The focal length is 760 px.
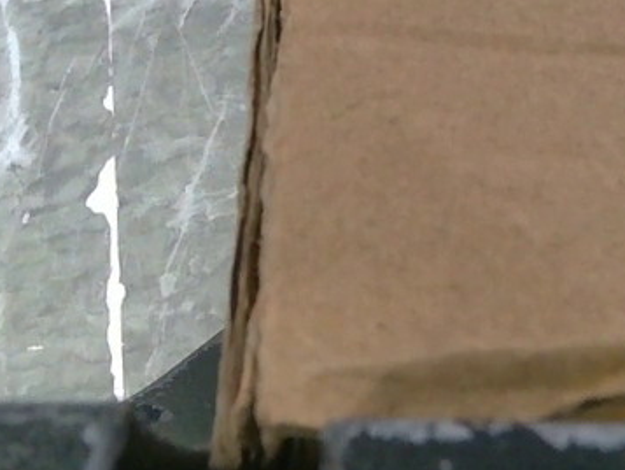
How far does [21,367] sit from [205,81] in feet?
0.373

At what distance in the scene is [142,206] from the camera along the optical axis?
25.6cm

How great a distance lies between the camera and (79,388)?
0.233 metres

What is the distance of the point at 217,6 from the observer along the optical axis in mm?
288

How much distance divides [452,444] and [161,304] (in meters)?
0.216

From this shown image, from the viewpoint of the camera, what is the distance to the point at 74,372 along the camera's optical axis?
23.5cm

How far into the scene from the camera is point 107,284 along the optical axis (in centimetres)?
24.6

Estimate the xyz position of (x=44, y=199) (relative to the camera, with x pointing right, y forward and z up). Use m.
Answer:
(-0.089, 0.258, 0.012)

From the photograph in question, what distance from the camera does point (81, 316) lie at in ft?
0.794

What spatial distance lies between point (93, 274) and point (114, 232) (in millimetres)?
15

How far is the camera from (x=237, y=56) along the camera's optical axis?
0.279 metres

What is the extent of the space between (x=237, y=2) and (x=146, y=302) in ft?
0.399

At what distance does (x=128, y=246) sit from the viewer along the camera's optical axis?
25.0 centimetres

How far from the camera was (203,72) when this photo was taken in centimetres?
27.6

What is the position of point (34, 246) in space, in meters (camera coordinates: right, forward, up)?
(-0.090, 0.251, -0.003)

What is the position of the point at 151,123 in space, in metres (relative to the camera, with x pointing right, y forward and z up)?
(-0.056, 0.268, 0.040)
